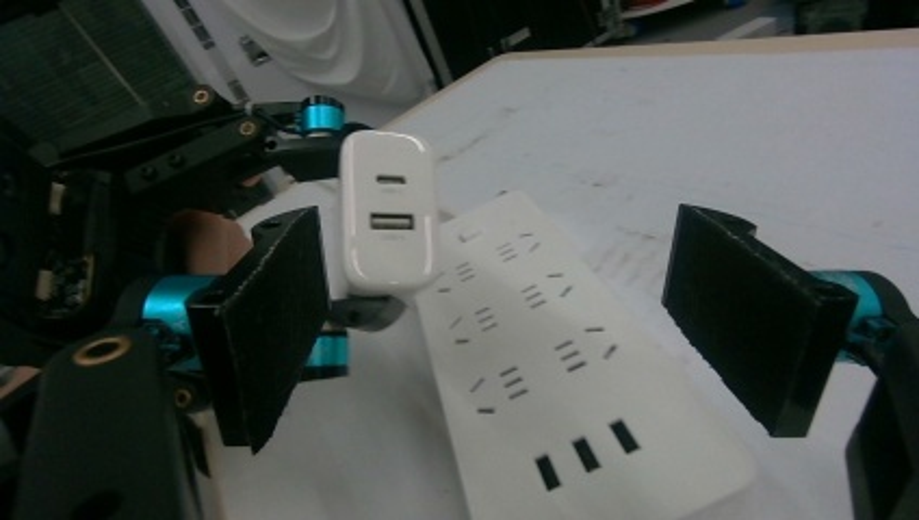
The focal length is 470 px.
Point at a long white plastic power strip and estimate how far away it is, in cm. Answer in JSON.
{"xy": [542, 358], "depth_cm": 19.3}
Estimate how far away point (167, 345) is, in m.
0.078
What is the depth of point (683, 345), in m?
0.208
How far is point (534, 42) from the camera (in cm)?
185.5
